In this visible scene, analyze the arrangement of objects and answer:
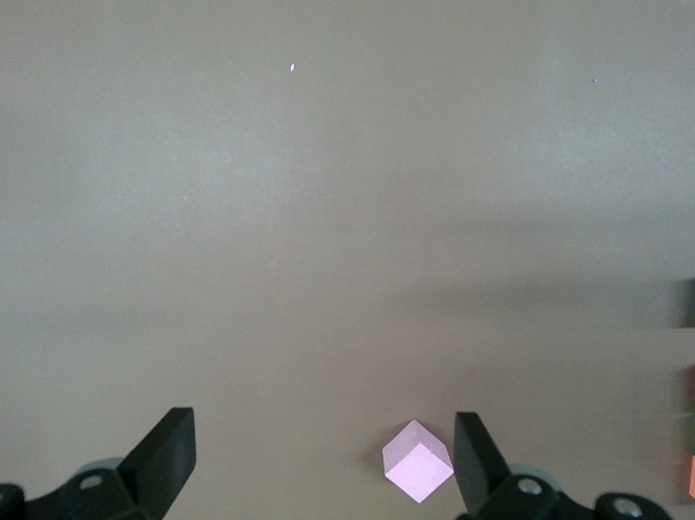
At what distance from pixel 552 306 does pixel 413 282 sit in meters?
0.184

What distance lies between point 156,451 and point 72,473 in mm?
653

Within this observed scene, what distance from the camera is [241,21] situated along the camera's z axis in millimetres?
525

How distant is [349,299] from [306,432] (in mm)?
198

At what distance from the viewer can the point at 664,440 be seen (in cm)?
58.8

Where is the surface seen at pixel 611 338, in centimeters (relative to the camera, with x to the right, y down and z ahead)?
(34.6, 10.3, 57.0)

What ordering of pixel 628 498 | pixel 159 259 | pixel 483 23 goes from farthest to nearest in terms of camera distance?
pixel 159 259
pixel 483 23
pixel 628 498

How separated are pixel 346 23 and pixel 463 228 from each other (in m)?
0.283

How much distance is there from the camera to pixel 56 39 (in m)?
0.534

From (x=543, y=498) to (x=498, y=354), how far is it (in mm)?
507

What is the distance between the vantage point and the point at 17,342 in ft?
1.948

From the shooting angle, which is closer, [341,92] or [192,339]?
[341,92]

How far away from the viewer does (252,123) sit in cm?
54.2

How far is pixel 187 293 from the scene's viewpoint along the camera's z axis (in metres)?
0.577

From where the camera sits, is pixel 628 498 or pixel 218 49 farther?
pixel 218 49

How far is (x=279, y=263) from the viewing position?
0.568m

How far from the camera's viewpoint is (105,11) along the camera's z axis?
527 mm

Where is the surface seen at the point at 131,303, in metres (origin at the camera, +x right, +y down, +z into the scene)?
(-0.284, 0.058, 0.581)

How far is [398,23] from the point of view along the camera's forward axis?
520 millimetres

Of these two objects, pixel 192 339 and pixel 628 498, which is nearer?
pixel 628 498

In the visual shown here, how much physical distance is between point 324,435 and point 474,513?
21.73 inches

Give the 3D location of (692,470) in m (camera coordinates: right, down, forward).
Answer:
(0.474, 0.289, 0.593)

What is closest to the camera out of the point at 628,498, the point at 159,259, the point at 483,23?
the point at 628,498
